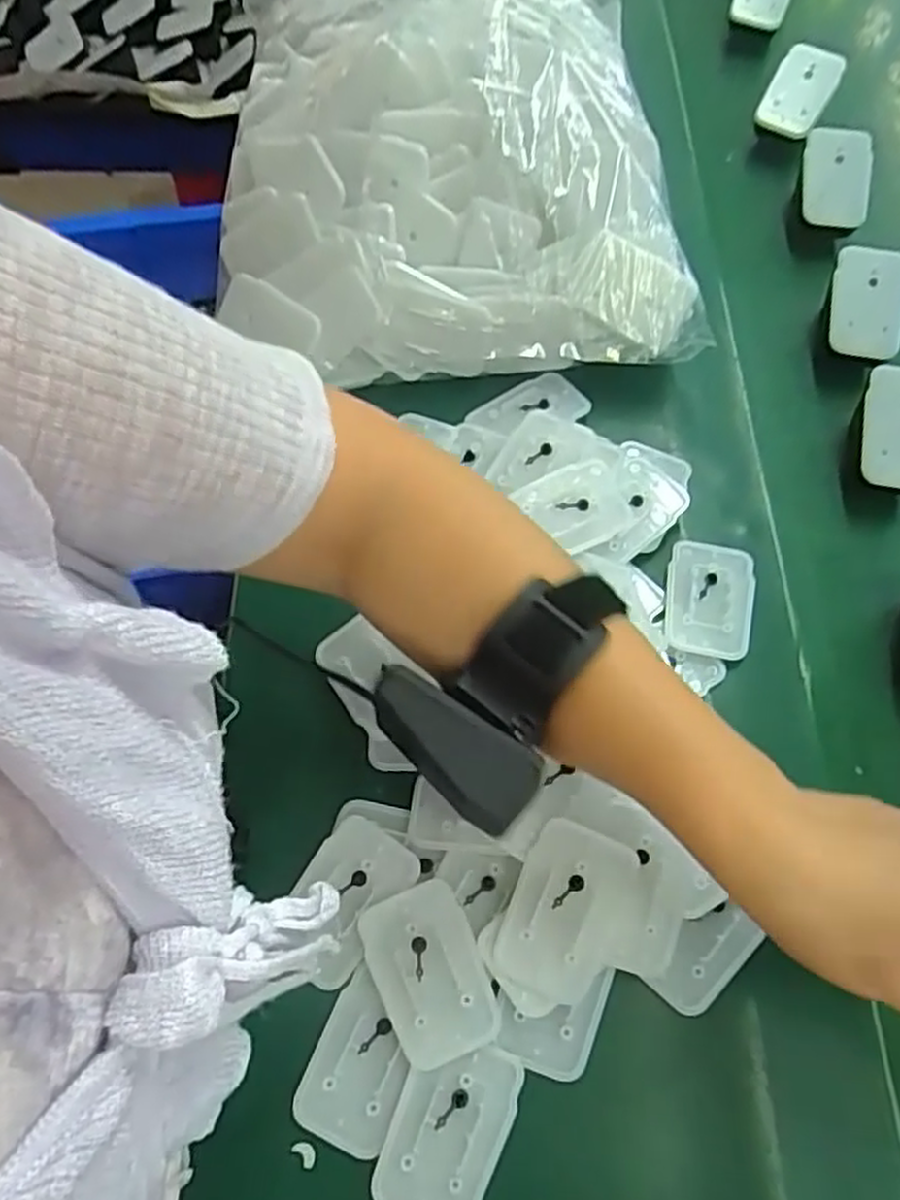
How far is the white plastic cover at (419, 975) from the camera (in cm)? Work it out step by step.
Edge pixels: (396, 894), (463, 1056)
Physical span ≈ 7.5 cm
Apparent span = √((463 − 396)² + (1056 − 894)²) = 175 px
Focal length ≈ 750 px
Distance from the camera = focal length × physical span / apparent span = 750 × 7.5 / 175 = 32.1 cm
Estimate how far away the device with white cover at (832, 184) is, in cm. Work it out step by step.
Edge pixels: (834, 128), (834, 230)
Physical span ≈ 6.7 cm
Apparent span = 230 − 128 = 102 px
Distance from the camera = focal length × physical span / apparent span = 750 × 6.7 / 102 = 49.3 cm
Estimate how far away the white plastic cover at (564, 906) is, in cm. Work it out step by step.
Edge pixels: (606, 837), (524, 1014)
Physical span ≈ 8.2 cm
Apparent span = √((606 − 524)² + (1014 − 837)²) = 195 px
Distance from the camera = focal length × physical span / apparent span = 750 × 8.2 / 195 = 31.5 cm
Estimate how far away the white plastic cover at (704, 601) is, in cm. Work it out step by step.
Edge pixels: (709, 544), (709, 658)
Physical span ≈ 6.0 cm
Apparent span = 658 − 544 = 114 px
Distance from the camera = focal length × physical span / apparent span = 750 × 6.0 / 114 = 39.5 cm
